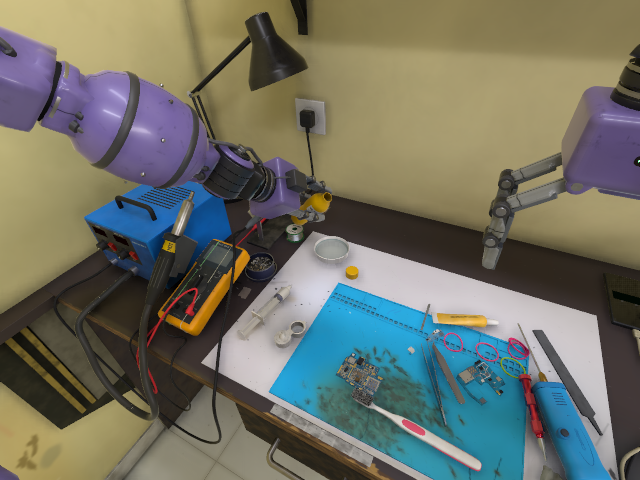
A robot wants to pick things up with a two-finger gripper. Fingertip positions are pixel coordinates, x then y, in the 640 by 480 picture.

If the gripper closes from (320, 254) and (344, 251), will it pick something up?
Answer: No

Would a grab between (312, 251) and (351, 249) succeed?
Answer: Yes

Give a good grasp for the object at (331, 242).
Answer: [[312, 252], [351, 252]]

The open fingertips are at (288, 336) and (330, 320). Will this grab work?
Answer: No

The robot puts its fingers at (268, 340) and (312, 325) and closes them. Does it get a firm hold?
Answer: Yes

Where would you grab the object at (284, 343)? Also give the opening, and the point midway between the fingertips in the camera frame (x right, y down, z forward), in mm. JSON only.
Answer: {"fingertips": [[279, 350], [298, 318]], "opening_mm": 74, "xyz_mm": [-55, 168, 602]}

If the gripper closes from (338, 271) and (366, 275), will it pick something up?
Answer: Yes

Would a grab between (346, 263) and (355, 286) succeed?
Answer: Yes

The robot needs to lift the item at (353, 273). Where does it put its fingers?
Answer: [[341, 273], [363, 274]]

